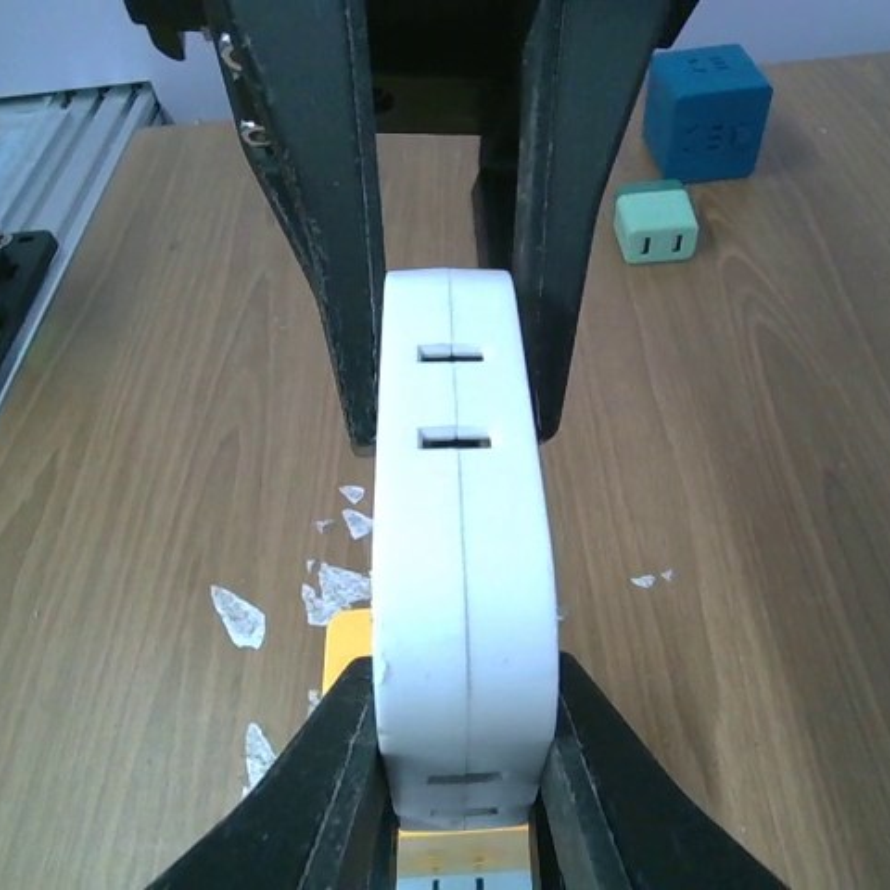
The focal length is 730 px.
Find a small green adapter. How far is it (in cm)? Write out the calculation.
Position in the image: (657, 223)
Opposite edges: (614, 223), (698, 223)
Apparent size = 698 − 614 = 84 px
Physical size ≈ 4.6 cm
Distance = focal length × physical size / apparent size = 730 × 4.6 / 84 = 40.0 cm
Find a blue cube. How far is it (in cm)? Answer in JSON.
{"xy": [709, 108], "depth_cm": 42.7}
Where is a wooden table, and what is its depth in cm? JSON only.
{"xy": [831, 520], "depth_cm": 30.5}
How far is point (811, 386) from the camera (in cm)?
35.1
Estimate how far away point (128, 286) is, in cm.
44.7
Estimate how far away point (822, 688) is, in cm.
26.2
